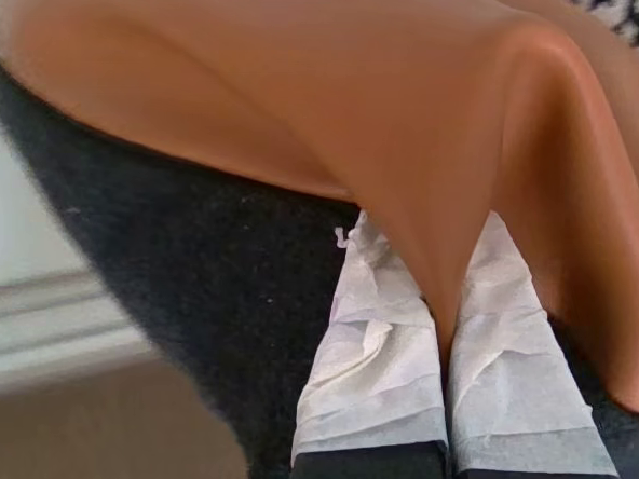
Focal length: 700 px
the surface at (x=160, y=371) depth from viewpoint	863 millimeters.
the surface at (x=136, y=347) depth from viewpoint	795 millimeters.
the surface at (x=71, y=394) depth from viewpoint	825 millimeters.
